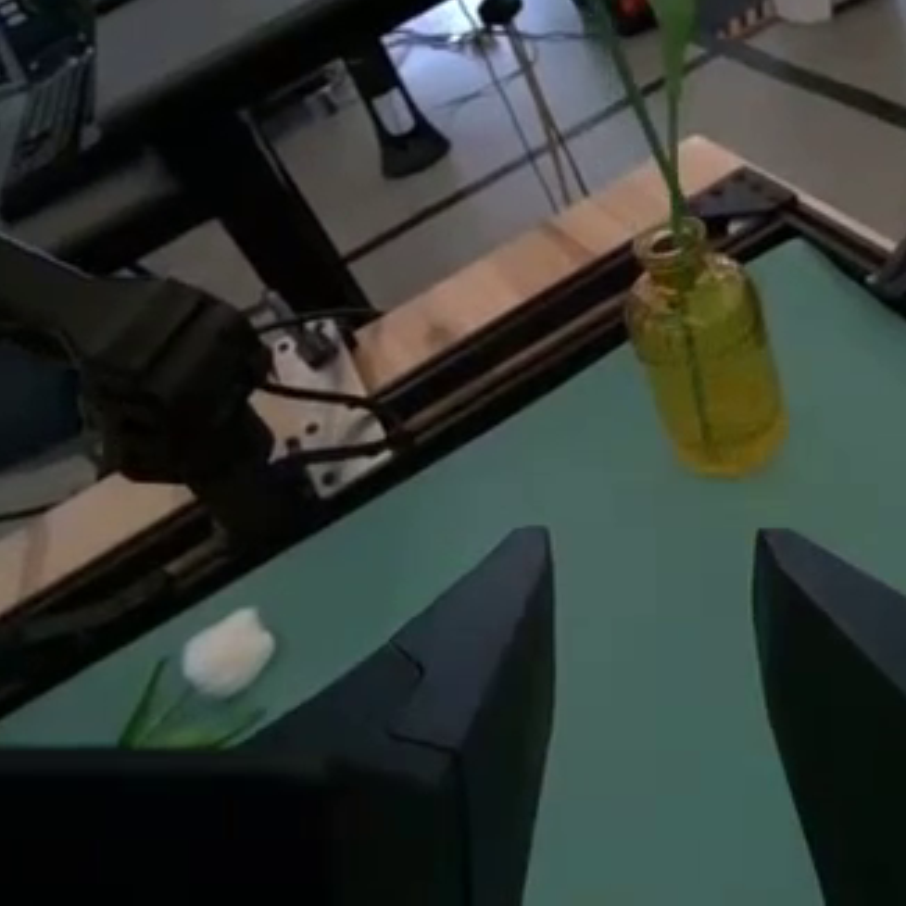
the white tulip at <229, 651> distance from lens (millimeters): 455
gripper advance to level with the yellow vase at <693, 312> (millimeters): 305
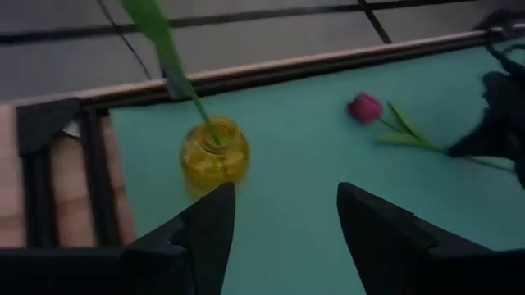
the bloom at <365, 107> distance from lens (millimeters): 382
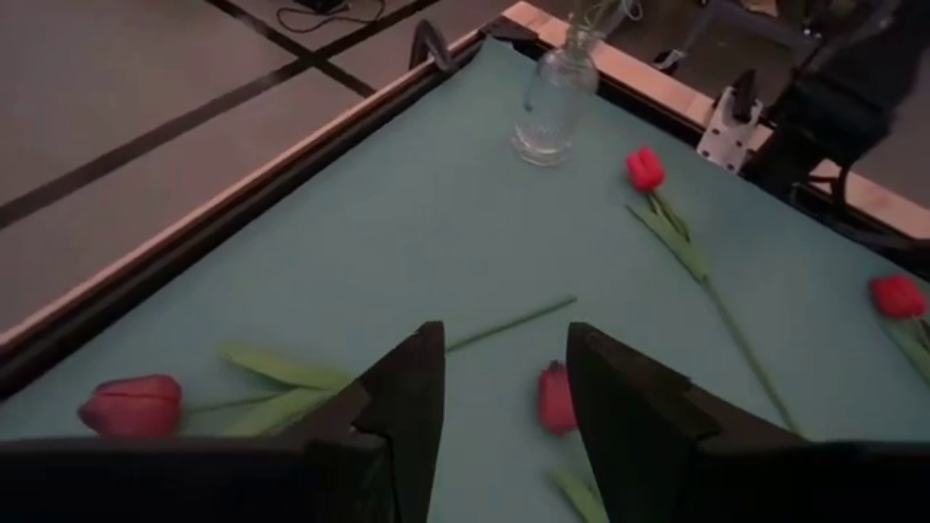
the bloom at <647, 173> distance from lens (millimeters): 482
